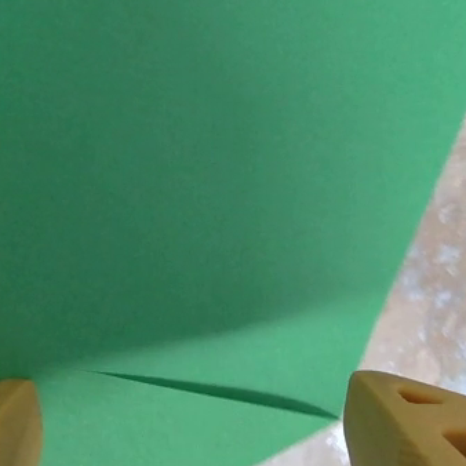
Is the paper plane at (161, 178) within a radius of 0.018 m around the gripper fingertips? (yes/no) no
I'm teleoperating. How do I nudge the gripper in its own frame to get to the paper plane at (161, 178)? left by 0.005 m, up by 0.035 m, forward by 0.015 m
